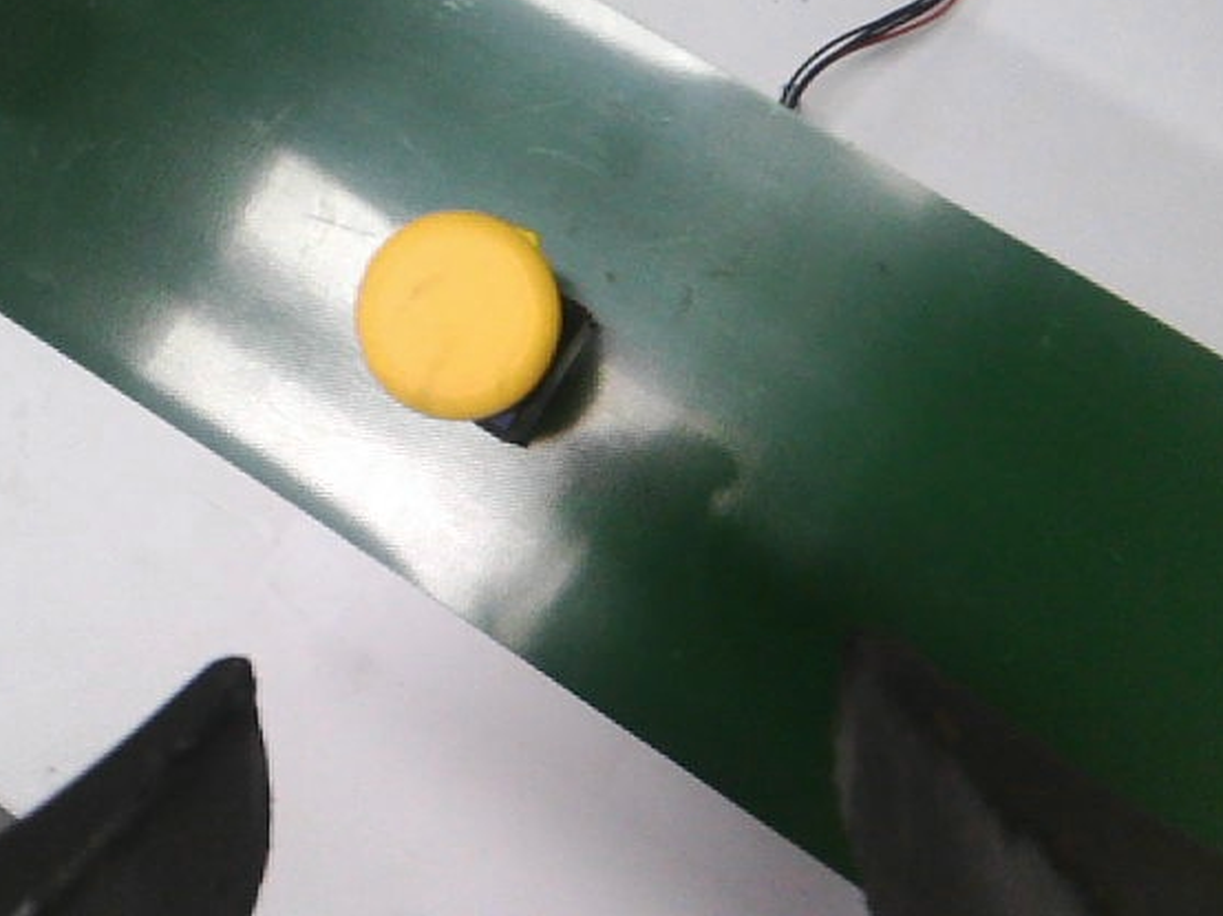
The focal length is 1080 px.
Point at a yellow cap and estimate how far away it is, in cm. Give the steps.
Location: (460, 294)
Opposite edges: (459, 212), (459, 418)
Apparent size = 418 − 212 = 206 px
True size ≈ 3.7 cm
Depth = focal length × true size / apparent size = 1080 × 3.7 / 206 = 19.4 cm
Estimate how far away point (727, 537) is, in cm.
26.0
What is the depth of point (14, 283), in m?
0.28
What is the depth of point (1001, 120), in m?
0.32
